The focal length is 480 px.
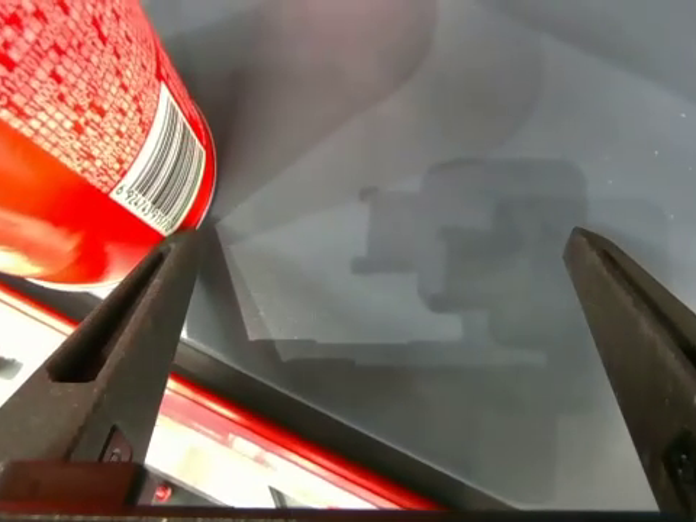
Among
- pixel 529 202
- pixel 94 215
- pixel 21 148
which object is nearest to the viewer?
pixel 21 148

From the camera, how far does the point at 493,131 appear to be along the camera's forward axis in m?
0.149

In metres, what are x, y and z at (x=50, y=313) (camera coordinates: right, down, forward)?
(-0.084, 0.015, 0.133)

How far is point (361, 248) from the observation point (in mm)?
137

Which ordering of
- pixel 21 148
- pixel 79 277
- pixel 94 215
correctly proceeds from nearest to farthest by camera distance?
pixel 21 148 → pixel 94 215 → pixel 79 277

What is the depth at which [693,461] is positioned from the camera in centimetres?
7.6

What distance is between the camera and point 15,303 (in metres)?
0.133

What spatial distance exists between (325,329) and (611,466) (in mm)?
85

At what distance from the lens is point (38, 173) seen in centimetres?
8.1

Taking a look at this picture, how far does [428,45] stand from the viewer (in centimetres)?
15.4

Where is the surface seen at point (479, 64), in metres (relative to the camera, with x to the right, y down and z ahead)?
(0.042, -0.063, 0.154)

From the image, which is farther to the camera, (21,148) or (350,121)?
(350,121)

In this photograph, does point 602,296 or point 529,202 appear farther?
point 529,202

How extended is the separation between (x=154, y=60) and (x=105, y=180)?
0.084 feet

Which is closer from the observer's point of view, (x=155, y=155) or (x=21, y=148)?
(x=21, y=148)

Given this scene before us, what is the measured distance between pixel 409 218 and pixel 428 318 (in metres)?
0.030

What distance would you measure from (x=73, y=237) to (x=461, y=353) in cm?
10.0

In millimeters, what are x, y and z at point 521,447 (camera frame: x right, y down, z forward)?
(46, 50, 128)

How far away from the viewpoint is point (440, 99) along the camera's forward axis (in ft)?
0.493

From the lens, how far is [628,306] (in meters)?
0.097

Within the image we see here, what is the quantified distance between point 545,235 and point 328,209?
65 mm

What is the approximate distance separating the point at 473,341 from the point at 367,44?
9.8 cm

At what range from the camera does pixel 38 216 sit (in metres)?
0.089
